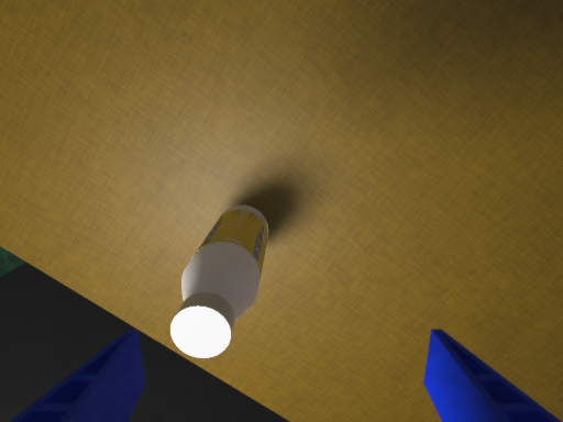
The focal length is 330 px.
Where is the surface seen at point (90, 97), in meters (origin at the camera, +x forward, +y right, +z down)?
(0.278, -0.159, -0.095)

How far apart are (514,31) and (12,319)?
86.1 cm

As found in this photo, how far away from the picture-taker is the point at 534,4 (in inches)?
9.83

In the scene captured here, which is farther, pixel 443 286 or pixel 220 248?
pixel 443 286

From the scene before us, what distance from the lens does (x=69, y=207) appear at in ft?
1.003

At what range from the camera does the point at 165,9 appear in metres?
0.257

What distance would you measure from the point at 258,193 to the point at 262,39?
125mm

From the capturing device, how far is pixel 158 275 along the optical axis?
323mm

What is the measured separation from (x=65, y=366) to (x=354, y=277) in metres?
0.612

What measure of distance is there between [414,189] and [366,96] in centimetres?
9.1

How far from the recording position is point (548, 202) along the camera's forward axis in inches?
11.51

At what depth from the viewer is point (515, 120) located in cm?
27.3

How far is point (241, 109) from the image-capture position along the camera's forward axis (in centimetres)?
27.7

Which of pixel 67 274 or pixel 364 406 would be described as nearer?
pixel 67 274

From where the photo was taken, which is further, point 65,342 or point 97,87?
point 65,342

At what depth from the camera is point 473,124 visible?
27.5 centimetres

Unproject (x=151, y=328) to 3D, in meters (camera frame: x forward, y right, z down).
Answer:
(0.341, -0.133, 0.120)
